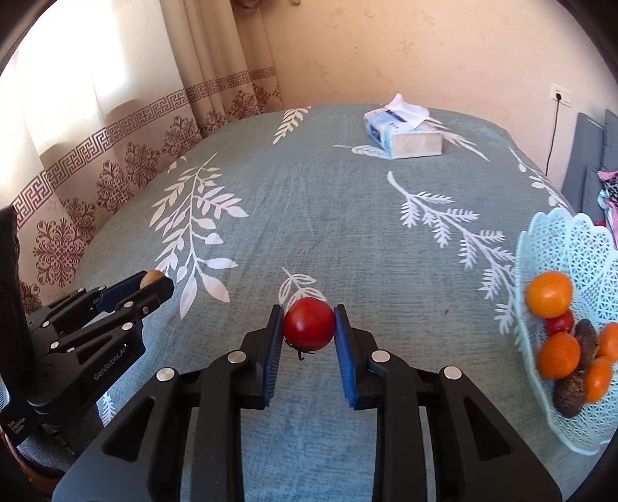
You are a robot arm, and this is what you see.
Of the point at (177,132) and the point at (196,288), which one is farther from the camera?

Probably the point at (177,132).

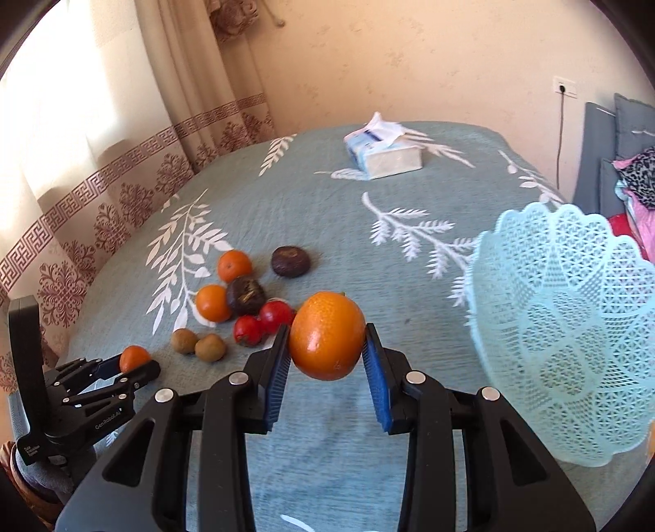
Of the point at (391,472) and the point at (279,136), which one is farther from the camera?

Probably the point at (279,136).

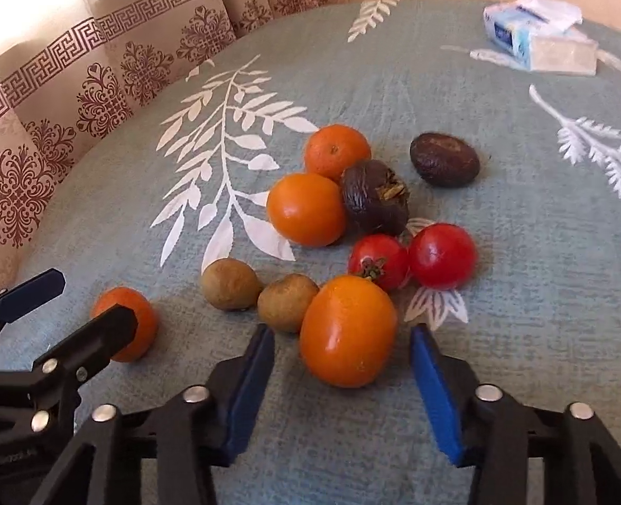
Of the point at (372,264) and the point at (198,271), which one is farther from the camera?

Probably the point at (198,271).

